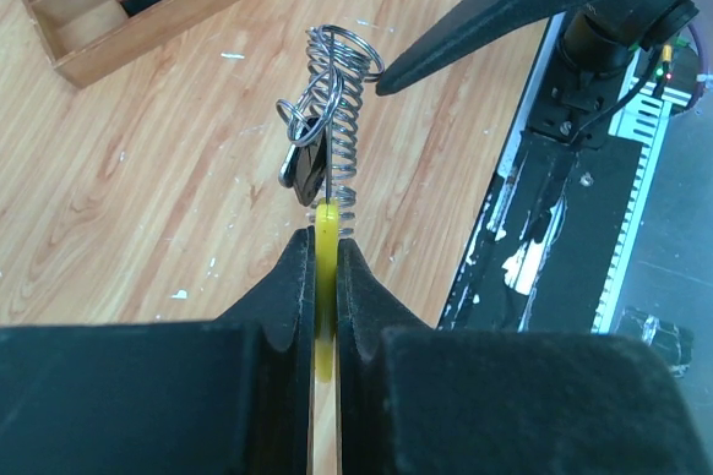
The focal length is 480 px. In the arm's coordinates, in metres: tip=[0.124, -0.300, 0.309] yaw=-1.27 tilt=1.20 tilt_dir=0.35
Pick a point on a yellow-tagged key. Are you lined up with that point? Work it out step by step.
Yellow-tagged key: pixel (327, 214)
Spot straight below the gripper: (326, 245)
Error right in the image: about 0.005 m
Error up in the image: about 0.002 m
Image right, in the arm's axes = (cos(yaw), sin(yaw)) = (cos(-1.27), sin(-1.27)) = (0.296, -0.955)
Image up, in the arm's axes = (-sin(yaw), cos(yaw)) = (0.955, 0.296)
Move = error right * image right + error up * image up = 0.005 * (0.296, -0.955) + 0.002 * (0.955, 0.296) = (0.003, -0.004) m
Target = tip + move = (0.124, -0.300) + (0.003, -0.004) = (0.127, -0.304) m
Length of the move = sqrt(0.003^2 + (-0.004)^2) = 0.005 m
Lined up (within 0.02 m)? 0.005 < 0.02, so yes
